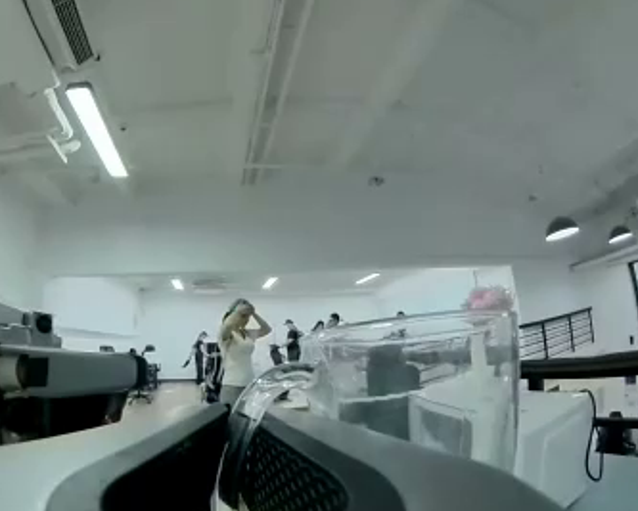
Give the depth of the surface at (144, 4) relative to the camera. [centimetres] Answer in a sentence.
Along the camera's viewing axis, the surface at (144, 4) is 140.1 centimetres out.
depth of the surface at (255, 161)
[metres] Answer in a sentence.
From the viewpoint of this photo, the surface at (255, 161) is 3.577 metres away.
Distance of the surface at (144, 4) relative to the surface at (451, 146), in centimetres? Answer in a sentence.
Going straight from the surface at (451, 146) to the surface at (144, 4) covers 409.0 centimetres.
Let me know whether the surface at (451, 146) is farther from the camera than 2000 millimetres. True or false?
true
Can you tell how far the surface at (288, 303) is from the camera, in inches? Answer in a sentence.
From the viewpoint of this photo, the surface at (288, 303) is 240.6 inches away.
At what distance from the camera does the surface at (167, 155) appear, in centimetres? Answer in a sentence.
The surface at (167, 155) lies at roughly 305.4 centimetres from the camera.
